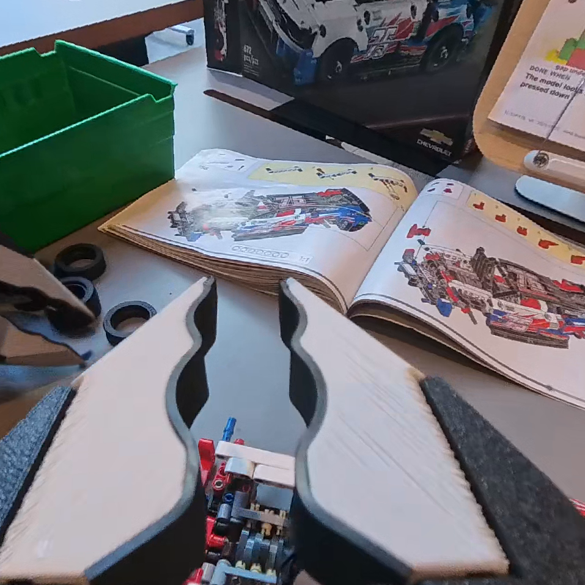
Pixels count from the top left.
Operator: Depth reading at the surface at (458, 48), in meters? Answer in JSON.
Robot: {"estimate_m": 0.545}
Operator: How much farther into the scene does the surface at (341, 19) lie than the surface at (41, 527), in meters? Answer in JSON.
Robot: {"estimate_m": 0.567}
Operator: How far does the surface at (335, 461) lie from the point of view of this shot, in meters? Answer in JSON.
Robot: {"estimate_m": 0.078}
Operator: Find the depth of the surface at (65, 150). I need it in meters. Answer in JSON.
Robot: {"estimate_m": 0.427}
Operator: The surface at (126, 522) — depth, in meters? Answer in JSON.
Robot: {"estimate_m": 0.064}
